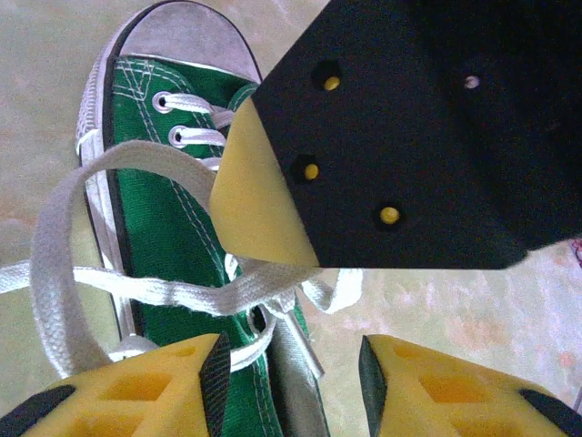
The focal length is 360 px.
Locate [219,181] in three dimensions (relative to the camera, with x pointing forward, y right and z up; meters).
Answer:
(0.084, -0.017, 0.009)

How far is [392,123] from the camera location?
6.1 cm

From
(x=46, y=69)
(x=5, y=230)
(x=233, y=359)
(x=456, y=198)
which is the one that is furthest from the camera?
(x=46, y=69)

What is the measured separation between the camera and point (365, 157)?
0.06 metres

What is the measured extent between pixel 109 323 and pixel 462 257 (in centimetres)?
13.3

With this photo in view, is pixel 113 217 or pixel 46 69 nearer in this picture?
pixel 113 217

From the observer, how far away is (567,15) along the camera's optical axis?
0.174 feet

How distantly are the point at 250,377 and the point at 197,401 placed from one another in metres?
0.05

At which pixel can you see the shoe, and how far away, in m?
[173, 218], 0.137 m

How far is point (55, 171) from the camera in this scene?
149 mm

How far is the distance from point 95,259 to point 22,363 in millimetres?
43

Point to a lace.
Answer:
[181, 293]

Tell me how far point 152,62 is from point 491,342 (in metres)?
0.32

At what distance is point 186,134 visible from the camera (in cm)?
14.9

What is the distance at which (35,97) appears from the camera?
0.15m

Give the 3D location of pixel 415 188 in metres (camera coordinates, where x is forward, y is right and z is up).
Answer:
(0.060, 0.021, 0.005)

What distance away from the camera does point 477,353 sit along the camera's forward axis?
275 mm

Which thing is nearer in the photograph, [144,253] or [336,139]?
[336,139]

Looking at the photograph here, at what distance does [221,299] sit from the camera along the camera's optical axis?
0.309 ft
